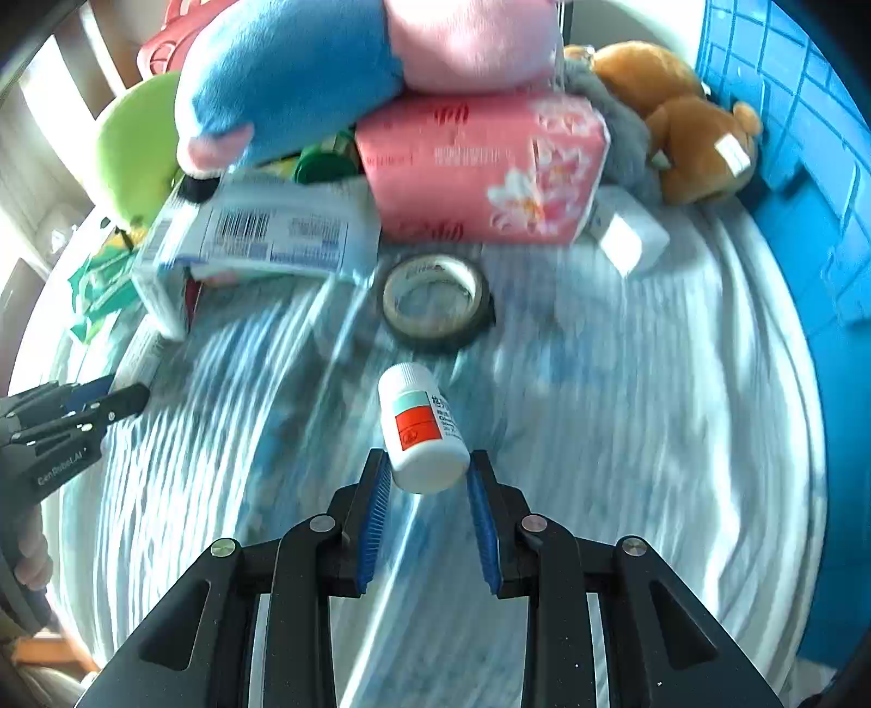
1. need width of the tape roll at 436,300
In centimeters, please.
Best guess: 5.3 centimeters.
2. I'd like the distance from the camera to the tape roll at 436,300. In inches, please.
It's roughly 6.8 inches from the lens.
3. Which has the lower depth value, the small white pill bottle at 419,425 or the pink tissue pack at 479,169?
Looks like the small white pill bottle.
